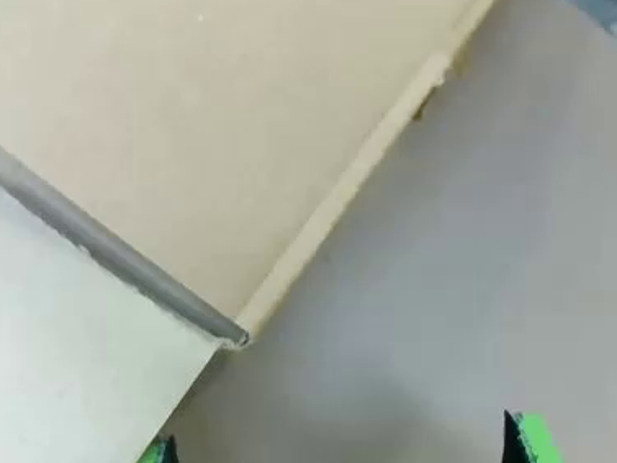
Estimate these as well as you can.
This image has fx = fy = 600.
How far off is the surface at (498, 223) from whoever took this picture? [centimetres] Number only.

25.7

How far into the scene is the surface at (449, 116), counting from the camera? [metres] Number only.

0.271

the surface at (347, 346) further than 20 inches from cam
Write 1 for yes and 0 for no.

0

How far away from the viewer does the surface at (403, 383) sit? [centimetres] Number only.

24.0

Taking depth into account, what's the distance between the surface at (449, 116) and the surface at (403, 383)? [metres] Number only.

0.124

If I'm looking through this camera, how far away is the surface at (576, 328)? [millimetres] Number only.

244

